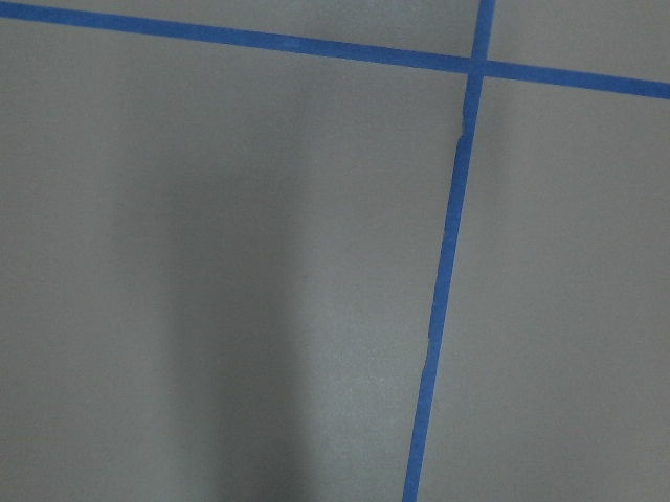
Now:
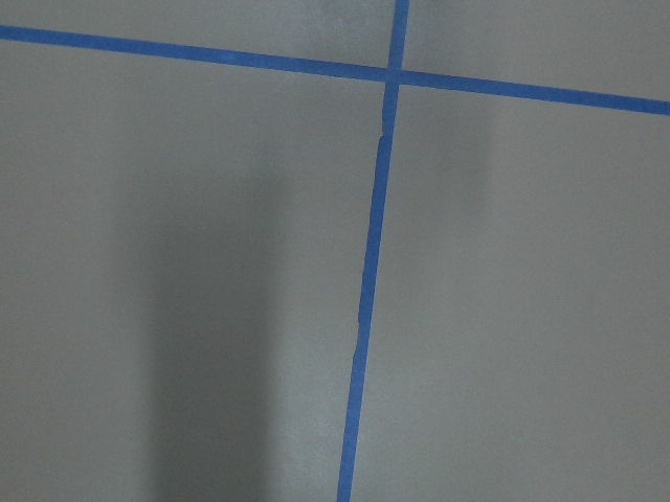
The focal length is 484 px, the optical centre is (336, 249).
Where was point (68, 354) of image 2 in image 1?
[122, 363]
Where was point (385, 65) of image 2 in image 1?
[469, 54]
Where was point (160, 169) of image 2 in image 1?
[218, 170]
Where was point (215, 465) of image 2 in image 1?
[275, 479]
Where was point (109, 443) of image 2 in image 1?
[166, 455]
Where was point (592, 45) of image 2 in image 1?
out of view
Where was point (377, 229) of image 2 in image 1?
[452, 237]
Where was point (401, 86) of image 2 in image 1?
[485, 78]
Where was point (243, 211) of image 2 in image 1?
[307, 216]
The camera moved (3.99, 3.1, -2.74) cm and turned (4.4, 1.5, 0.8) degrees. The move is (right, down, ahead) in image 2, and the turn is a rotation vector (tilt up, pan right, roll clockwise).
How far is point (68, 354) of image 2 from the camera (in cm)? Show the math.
Match in image 1: (122, 363)
Lens distortion: small
Without the rotation = (122, 363) rotated by (-4.4, -1.5, -0.8) degrees = (104, 408)
Shift in y = 408 − 354 = 54 px
Pixels from centre = 408 − 249 = 159 px
Depth = (focal length × move down − pixels from centre × move ahead) / shift = (484 × 3.1 − 159 × (-2.74)) / 54 = (1500.4 − (-435.66)) / 54 = 1936.06 / 54 = 35.9 cm
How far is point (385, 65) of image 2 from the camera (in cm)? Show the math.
Match in image 1: (469, 54)
Lens distortion: small
Without the rotation = (469, 54) rotated by (-4.4, -1.5, -0.8) degrees = (450, 95)
Shift in x = 450 − 385 = 65 px
Pixels from centre = 450 − 336 = 114 px
Depth = (focal length × move right − pixels from centre × move ahead) / shift = (484 × 3.99 − 114 × (-2.74)) / 65 = (1931.16 − (-312.36)) / 65 = 2243.52 / 65 = 34.5 cm
